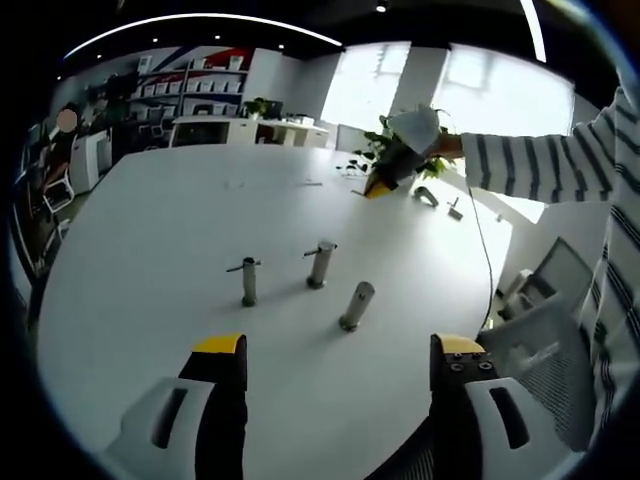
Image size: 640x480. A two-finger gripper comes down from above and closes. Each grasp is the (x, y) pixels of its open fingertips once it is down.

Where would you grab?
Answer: [[299, 261], [339, 266]]

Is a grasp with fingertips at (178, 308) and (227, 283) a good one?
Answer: No

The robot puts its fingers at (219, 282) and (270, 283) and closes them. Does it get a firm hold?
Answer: Yes

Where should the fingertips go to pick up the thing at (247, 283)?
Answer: [[231, 273], [262, 294]]

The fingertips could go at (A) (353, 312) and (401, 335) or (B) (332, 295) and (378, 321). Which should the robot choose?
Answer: B

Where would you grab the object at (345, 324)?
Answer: [[336, 311], [376, 302]]

